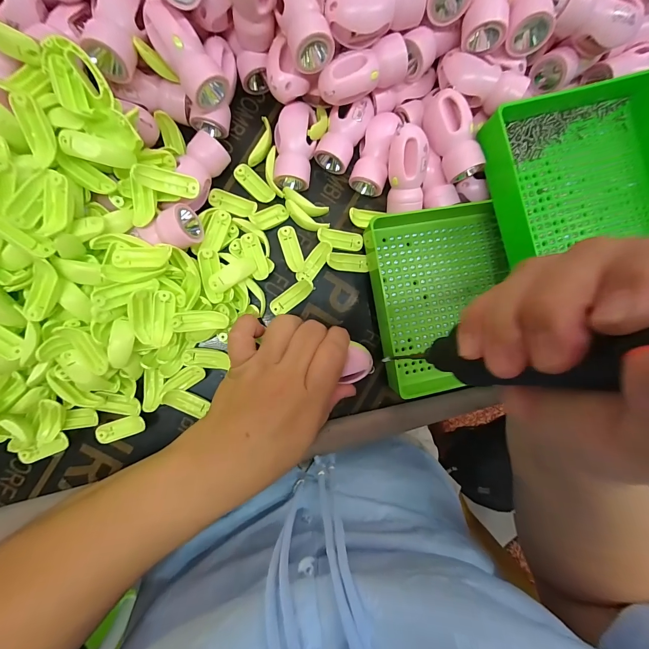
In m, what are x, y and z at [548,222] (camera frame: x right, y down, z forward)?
(0.187, -0.085, 0.262)

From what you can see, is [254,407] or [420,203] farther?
[420,203]

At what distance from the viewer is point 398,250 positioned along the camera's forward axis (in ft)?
0.918

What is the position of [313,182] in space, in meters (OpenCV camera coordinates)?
(-0.010, -0.134, 0.298)

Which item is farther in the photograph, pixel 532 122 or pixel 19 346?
pixel 532 122

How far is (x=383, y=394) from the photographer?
0.291m

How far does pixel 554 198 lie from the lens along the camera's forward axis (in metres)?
0.261

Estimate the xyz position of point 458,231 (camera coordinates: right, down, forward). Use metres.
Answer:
(0.122, -0.084, 0.287)

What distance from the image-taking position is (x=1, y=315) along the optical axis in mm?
206

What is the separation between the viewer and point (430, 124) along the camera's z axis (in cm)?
25.4

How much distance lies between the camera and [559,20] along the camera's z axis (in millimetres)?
224

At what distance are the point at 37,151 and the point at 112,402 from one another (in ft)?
0.600

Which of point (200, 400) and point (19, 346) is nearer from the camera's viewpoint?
point (19, 346)

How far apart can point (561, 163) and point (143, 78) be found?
337 millimetres

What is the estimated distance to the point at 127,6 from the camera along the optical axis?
210 millimetres

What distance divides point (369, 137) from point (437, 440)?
53.7 cm

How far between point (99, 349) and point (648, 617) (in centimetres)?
39.3

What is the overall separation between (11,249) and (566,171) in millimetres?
412

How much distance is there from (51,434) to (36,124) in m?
0.217

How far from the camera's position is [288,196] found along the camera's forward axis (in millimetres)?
266

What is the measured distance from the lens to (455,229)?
287 mm
